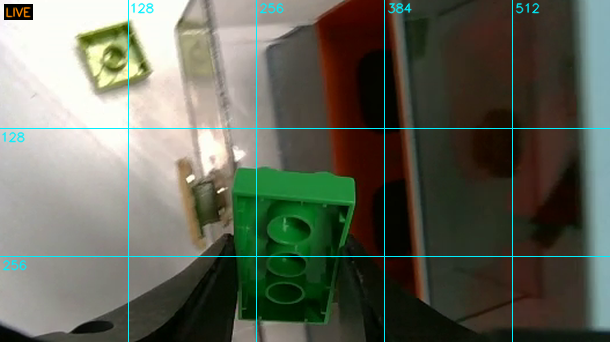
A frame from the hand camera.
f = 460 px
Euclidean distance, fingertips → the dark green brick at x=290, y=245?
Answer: 0.7 in
